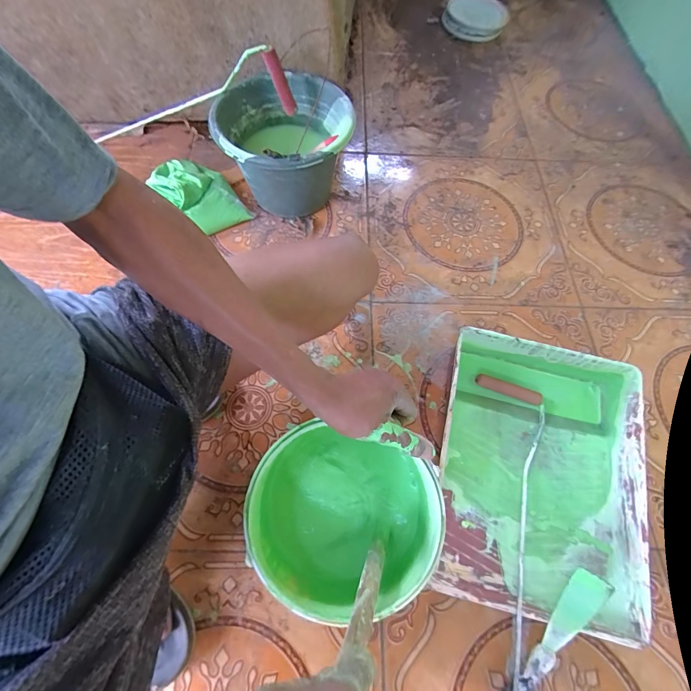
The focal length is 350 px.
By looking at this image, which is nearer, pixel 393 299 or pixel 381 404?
pixel 381 404

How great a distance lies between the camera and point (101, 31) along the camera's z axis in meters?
0.661

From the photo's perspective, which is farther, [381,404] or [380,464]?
[380,464]

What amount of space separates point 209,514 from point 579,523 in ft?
1.713

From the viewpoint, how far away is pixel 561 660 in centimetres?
45.7

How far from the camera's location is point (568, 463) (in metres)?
0.536

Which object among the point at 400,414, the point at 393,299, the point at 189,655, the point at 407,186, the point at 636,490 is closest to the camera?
the point at 400,414

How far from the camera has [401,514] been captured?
0.416 m

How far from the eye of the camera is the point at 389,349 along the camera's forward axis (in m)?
0.625

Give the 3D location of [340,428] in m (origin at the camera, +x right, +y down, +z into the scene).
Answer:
(-0.005, 0.075, 0.323)

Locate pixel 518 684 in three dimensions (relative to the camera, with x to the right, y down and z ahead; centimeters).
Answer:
(20.4, 39.9, 41.7)

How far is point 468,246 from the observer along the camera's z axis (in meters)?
0.727

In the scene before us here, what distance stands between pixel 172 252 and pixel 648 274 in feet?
2.875

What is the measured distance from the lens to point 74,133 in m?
0.220

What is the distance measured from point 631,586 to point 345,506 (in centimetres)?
38.5

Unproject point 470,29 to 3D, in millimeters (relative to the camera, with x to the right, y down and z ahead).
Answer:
(372, -939, 1054)

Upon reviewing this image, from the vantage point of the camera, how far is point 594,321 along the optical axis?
673 mm

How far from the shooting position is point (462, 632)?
0.464 m

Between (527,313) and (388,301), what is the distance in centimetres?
26.1

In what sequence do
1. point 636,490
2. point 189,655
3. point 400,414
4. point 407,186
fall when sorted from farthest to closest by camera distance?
point 407,186
point 636,490
point 189,655
point 400,414

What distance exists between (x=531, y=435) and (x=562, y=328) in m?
0.231

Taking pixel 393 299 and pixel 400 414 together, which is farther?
pixel 393 299

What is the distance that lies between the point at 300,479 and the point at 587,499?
1.364 feet
